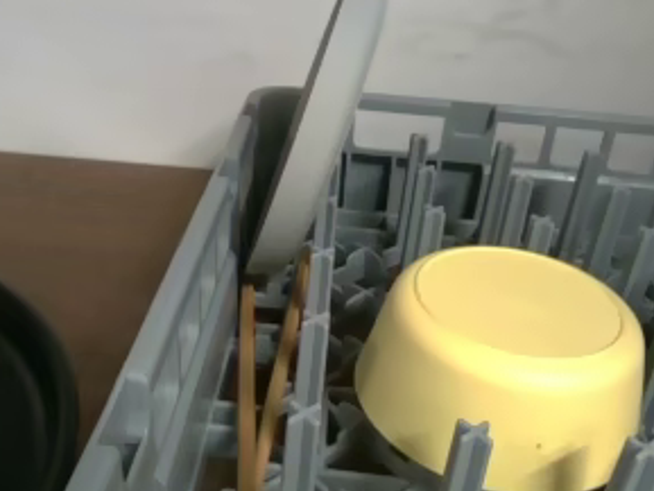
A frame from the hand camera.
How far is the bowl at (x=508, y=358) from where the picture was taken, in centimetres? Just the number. 26.2
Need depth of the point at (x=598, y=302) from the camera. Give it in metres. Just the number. 0.301
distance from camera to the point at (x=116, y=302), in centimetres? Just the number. 44.3
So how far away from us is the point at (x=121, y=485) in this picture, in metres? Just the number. 0.207
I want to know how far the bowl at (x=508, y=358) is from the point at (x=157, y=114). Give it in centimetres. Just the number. 43.6
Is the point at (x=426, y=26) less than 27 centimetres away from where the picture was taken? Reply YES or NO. NO
